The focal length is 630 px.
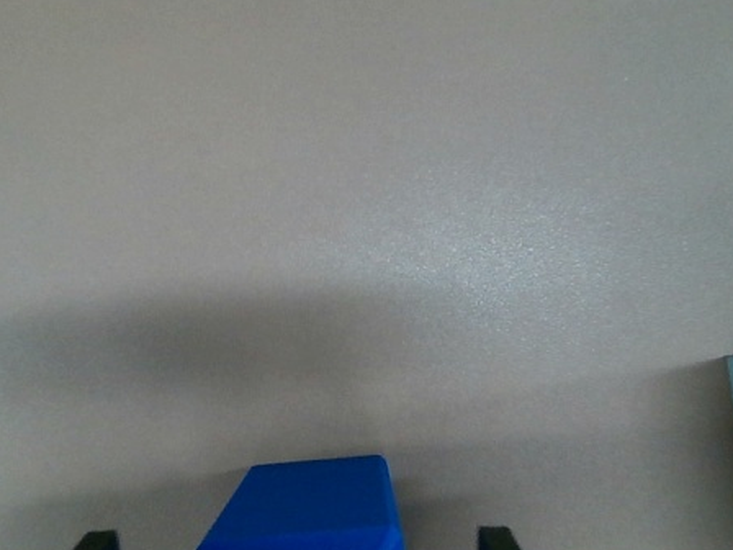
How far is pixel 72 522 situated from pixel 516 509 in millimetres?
140

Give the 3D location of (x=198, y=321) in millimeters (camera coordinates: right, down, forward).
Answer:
(-53, 15, 198)

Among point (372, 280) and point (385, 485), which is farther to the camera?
point (372, 280)

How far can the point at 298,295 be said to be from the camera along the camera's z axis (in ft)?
0.656

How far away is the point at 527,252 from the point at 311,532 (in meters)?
0.114

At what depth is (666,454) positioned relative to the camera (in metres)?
0.197

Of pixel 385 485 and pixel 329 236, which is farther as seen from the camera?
pixel 329 236

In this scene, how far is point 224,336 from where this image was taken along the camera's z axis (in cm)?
19.8

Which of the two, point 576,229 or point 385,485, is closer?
point 385,485

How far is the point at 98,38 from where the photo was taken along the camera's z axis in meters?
0.206

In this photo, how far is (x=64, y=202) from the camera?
0.201 meters

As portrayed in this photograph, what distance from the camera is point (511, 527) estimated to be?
0.194 meters

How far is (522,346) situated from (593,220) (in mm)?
46

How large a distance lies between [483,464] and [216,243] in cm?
11.0

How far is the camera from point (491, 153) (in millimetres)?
206

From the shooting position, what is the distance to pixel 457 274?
0.202 meters

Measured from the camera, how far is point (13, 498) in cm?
19.1

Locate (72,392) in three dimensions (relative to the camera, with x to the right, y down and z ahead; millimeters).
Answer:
(-93, 37, 195)

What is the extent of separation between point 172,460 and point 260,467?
0.029m

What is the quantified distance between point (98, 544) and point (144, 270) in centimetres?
9.4

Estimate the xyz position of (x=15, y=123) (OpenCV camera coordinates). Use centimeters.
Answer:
(-11.4, -4.9, 20.3)
